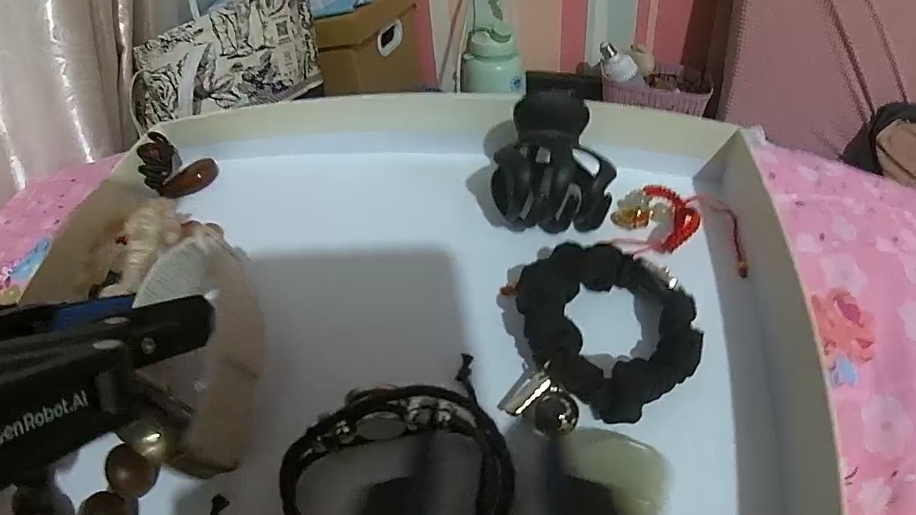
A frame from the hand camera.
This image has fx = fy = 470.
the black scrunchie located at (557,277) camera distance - 15.5 cm
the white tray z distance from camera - 18.7 cm
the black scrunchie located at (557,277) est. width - 6.4 cm
